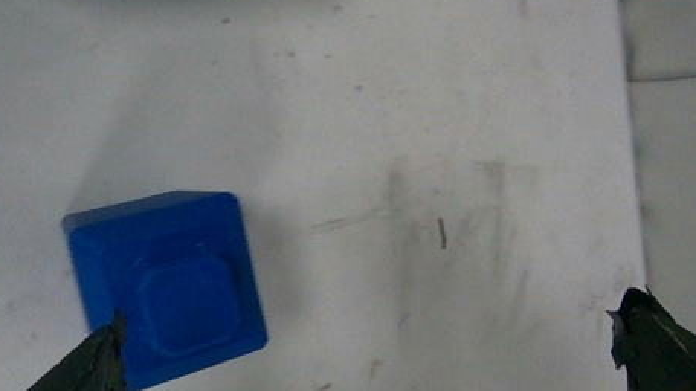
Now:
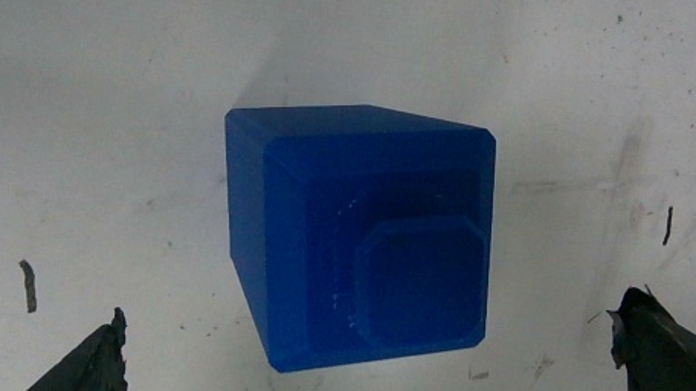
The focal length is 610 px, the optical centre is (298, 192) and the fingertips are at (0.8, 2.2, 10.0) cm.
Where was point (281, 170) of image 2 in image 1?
[83, 250]
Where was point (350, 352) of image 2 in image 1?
[161, 368]
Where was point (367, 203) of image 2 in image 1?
[148, 260]
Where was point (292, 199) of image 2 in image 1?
[94, 270]
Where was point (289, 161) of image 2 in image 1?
[89, 245]
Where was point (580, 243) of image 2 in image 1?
[377, 262]
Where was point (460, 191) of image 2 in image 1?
[216, 238]
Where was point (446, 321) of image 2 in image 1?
[213, 325]
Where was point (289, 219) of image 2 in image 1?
[96, 286]
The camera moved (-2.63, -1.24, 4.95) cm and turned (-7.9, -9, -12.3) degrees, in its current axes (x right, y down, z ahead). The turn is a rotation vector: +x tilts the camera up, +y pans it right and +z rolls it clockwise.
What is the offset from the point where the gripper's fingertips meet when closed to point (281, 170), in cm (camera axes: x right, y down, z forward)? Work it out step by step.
In image 1: (83, 250)
Lens distortion: small
Without the rotation = (83, 250) rotated by (7.9, 9, 12.3) degrees = (187, 130)
Disparity in x = 187 - 281 = -94 px
Pixels from centre = 187 - 298 = -111 px
Depth = (focal length × move right - pixels from centre × move ahead) / disparity = (610 × (-2.63) - (-111) × 4.95) / (-94) = (-1604.3 - (-549.45)) / (-94) = -1054.85 / (-94) = 11.2 cm
Right of the camera = (x - centre x) × depth / focal length = (281 - 298) × 11.2 / 610 = -0.3 cm
Down from the camera = (y - centre y) × depth / focal length = (170 - 192) × 11.2 / 610 = -0.4 cm
Offset = (right, down, depth) - fingertips = (-0.3, -0.4, 11.2) - (0.8, 2.2, 10.0) = (-1.1, -2.6, 1.2) cm
If I closed now, would that point be between the fingertips? no
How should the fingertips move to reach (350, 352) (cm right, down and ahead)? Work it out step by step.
In image 1: (161, 368)
Lens distortion: small
Without the rotation = (161, 368) rotated by (7.9, 9, 12.3) degrees = (237, 256)
Disparity in x = 237 - 350 = -113 px
Pixels from centre = 237 - 298 = -61 px
Depth = (focal length × move right - pixels from centre × move ahead) / disparity = (610 × (-2.63) - (-61) × 4.95) / (-113) = (-1604.3 - (-301.95)) / (-113) = -1302.35 / (-113) = 11.5 cm
Right of the camera = (x - centre x) × depth / focal length = (350 - 298) × 11.5 / 610 = 1.0 cm
Down from the camera = (y - centre y) × depth / focal length = (352 - 192) × 11.5 / 610 = 3.0 cm
Offset = (right, down, depth) - fingertips = (1.0, 3.0, 11.5) - (0.8, 2.2, 10.0) = (0.2, 0.8, 1.5) cm
If I closed now, would that point be between the fingertips? maybe
